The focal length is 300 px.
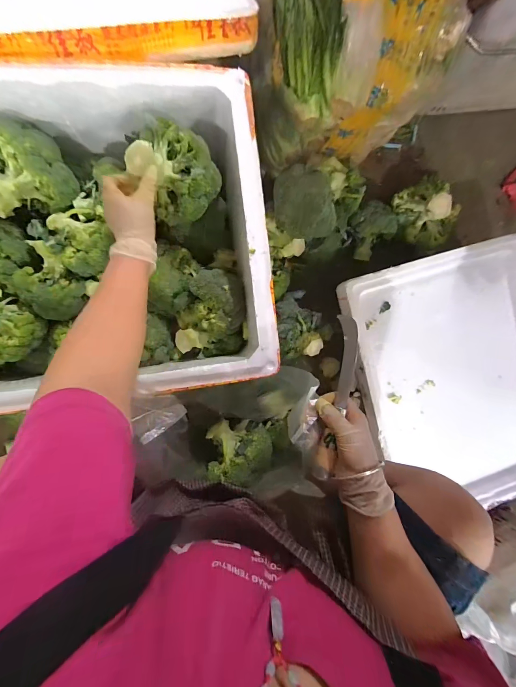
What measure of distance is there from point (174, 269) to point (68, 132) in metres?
0.270

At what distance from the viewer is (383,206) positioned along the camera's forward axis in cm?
68.8

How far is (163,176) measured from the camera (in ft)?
1.390

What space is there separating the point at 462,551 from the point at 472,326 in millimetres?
545

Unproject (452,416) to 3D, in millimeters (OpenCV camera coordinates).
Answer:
(494, 186, 764)

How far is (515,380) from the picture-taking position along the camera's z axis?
0.733 m

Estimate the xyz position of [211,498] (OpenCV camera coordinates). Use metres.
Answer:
(-0.073, 0.245, 0.474)

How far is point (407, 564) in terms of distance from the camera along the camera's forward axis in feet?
1.058

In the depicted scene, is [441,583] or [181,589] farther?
[441,583]

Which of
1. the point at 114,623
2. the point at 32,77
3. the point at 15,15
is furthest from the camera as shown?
the point at 15,15

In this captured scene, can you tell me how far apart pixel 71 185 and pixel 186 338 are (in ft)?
0.957

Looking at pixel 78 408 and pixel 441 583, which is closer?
pixel 78 408

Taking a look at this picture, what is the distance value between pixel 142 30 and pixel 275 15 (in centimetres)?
24.4

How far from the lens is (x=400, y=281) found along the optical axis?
657 millimetres

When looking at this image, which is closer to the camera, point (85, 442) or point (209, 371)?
point (85, 442)

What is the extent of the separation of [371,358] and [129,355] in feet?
1.599

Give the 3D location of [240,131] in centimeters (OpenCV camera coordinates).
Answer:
(-2.5, -30.4, 43.1)

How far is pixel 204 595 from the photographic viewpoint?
0.220 meters

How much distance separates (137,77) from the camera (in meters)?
0.412

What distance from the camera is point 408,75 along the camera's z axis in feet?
1.500

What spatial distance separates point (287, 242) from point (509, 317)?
1.822 ft

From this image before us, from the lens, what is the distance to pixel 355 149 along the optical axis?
604 millimetres

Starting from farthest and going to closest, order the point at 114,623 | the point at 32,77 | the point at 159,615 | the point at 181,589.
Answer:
1. the point at 32,77
2. the point at 181,589
3. the point at 159,615
4. the point at 114,623
